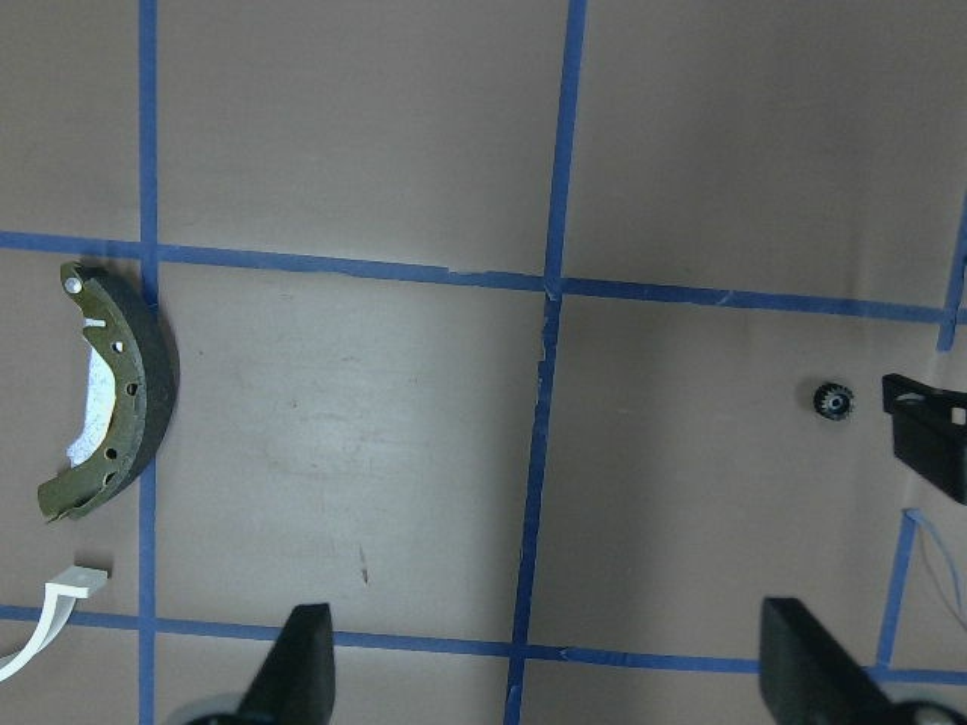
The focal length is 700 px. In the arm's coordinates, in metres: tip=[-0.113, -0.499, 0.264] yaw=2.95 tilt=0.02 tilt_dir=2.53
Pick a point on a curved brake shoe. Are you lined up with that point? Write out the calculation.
Curved brake shoe: pixel (123, 331)
Spot straight below the gripper: (503, 405)
Gap right in the image ≈ -0.212 m
Gap up in the image ≈ 0.053 m
Image right, in the arm's axes = (cos(yaw), sin(yaw)) = (cos(2.95), sin(2.95)) = (-0.982, 0.190)
Image up, in the arm's axes = (-sin(yaw), cos(yaw)) = (-0.190, -0.982)
Move = gap right × image right + gap up × image up = -0.212 × (-0.982, 0.190) + 0.053 × (-0.190, -0.982) = (0.198, -0.092) m
Goal = tip + move = (-0.113, -0.499) + (0.198, -0.092) = (0.085, -0.591) m
Distance to move = √(0.198² + (-0.092)²) = 0.218 m
Lined up (within 0.02 m)? 0.218 ≥ 0.02, so no
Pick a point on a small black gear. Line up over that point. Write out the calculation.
Small black gear: pixel (834, 399)
Spot straight below the gripper: (503, 405)
Gap right in the image ≈ 0.202 m
Gap up in the image ≈ -0.001 m
Image right, in the arm's axes = (cos(yaw), sin(yaw)) = (cos(2.95), sin(2.95)) = (-0.982, 0.190)
Image up, in the arm's axes = (-sin(yaw), cos(yaw)) = (-0.190, -0.982)
Move = gap right × image right + gap up × image up = 0.202 × (-0.982, 0.190) + (-0.001) × (-0.190, -0.982) = (-0.198, 0.039) m
Goal = tip + move = (-0.113, -0.499) + (-0.198, 0.039) = (-0.311, -0.460) m
Distance to move = √((-0.198)² + 0.039²) = 0.202 m
Already lined up (within 0.02 m)? 0.202 ≥ 0.02, so no
